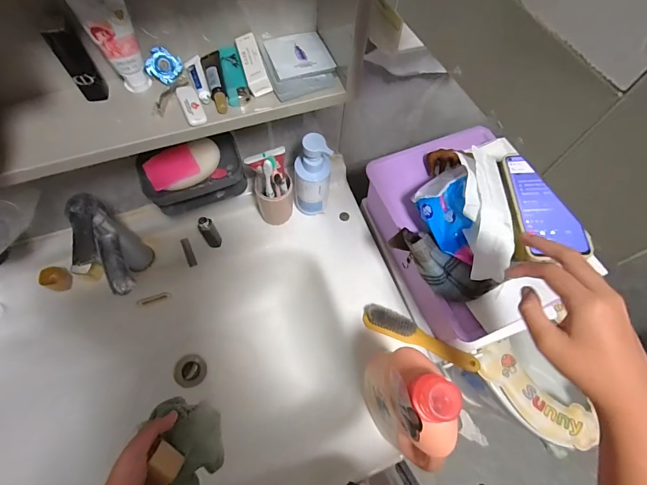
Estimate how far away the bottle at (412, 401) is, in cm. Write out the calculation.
Opposite edges: (369, 361), (454, 446)
Real size across the line of sight ≈ 14.5 cm
Size in the image = √((454 - 369)² + (446 - 361)²) = 120 px
Focal length ≈ 360 px
Distance from the camera = focal length × real size / size in the image = 360 × 14.5 / 120 = 43.5 cm
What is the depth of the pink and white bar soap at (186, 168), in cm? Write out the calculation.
Opposite edges: (146, 176), (220, 152)
Real size across the line of sight ≈ 9.9 cm
Size in the image = √((220 - 146)² + (176 - 152)²) = 78 px
Distance from the camera = focal length × real size / size in the image = 360 × 9.9 / 78 = 45.7 cm
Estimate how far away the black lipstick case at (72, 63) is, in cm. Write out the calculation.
Opposite edges: (55, 30), (104, 100)
Real size across the line of sight ≈ 8.1 cm
Size in the image = √((104 - 55)² + (100 - 30)²) = 85 px
Distance from the camera = focal length × real size / size in the image = 360 × 8.1 / 85 = 34.3 cm
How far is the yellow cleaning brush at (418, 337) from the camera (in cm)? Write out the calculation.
Opposite edges: (363, 311), (479, 362)
Real size across the line of sight ≈ 19.8 cm
Size in the image = √((479 - 363)² + (362 - 311)²) = 127 px
Distance from the camera = focal length × real size / size in the image = 360 × 19.8 / 127 = 56.1 cm
